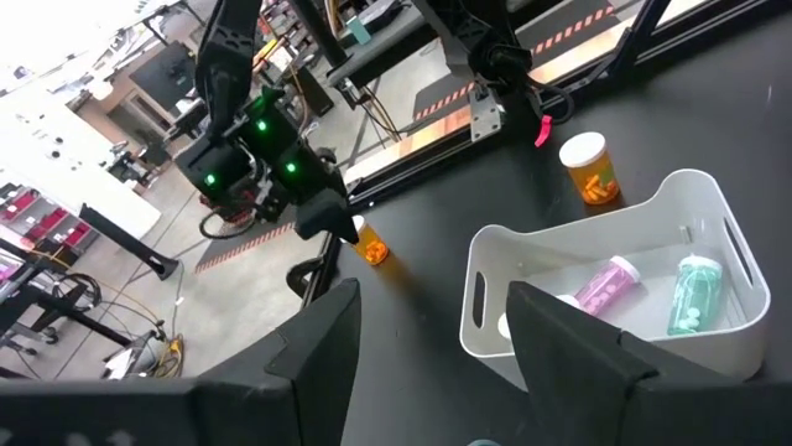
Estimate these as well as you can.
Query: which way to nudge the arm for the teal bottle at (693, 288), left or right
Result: right
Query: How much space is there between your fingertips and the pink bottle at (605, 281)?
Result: 288 mm
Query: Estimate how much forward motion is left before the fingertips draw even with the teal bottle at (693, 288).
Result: 166 mm
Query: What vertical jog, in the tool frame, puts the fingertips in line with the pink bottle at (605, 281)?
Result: 106 mm down
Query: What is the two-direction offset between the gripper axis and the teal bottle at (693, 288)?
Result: 208 mm right, then 88 mm down
